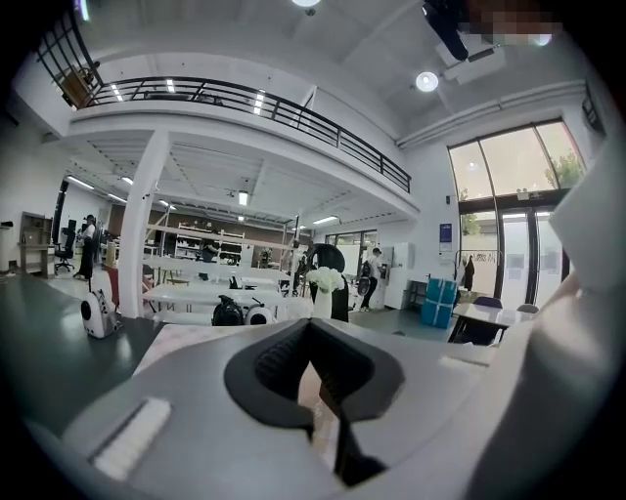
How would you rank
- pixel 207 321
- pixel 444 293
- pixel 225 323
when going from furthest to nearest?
pixel 444 293 → pixel 207 321 → pixel 225 323

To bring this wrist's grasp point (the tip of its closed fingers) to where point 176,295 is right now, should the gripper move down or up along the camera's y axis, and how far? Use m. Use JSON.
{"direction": "down", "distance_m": 0.598}

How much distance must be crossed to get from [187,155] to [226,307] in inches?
114.44

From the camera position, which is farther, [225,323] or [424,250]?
[424,250]

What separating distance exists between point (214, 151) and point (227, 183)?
122.5cm

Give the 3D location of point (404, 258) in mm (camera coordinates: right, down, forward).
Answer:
(2506, 288, 3514)

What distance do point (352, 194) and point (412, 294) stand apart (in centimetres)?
315.1

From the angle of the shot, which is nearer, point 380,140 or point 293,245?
point 293,245

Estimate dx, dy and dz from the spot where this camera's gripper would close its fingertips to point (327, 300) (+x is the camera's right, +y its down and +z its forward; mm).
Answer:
(61, 158, 457)

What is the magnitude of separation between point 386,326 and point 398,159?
467.5 centimetres

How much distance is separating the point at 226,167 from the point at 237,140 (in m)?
1.28

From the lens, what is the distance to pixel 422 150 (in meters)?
3.41

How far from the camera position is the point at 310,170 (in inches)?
86.74

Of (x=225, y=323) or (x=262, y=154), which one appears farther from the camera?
(x=262, y=154)

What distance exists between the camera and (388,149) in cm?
358.4

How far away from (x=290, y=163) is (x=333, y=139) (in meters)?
1.23

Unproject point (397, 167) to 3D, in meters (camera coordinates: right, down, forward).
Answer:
(2.417, -2.212, 3.422)

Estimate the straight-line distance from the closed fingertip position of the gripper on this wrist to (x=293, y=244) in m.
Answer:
1.94

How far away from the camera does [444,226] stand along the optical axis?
292.7 centimetres

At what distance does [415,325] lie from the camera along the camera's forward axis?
2433 mm

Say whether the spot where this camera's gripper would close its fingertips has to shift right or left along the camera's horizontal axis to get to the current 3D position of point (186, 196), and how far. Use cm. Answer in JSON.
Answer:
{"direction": "left", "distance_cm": 155.5}

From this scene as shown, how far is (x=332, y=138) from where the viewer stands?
8.214ft

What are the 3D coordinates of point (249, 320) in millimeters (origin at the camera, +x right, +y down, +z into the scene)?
(-684, 841, 1517)

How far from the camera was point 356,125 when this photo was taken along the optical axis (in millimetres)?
3044

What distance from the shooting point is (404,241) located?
12.783 feet

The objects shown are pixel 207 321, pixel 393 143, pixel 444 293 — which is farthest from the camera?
pixel 393 143

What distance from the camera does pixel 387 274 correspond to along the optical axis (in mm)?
3853
